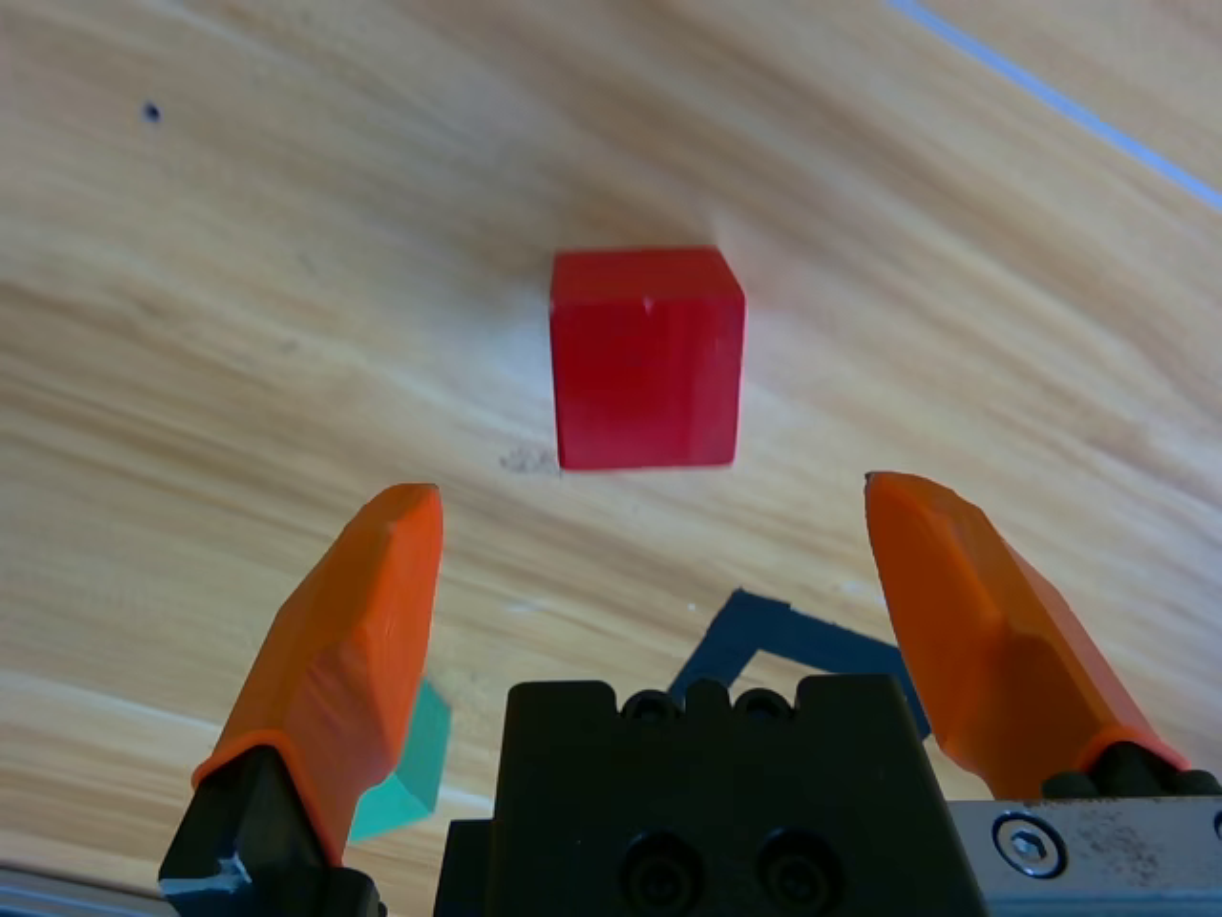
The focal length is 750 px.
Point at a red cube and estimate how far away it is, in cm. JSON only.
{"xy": [646, 360], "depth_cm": 15.5}
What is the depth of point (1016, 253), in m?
0.188
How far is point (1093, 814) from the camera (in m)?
0.072
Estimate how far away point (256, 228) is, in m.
0.179
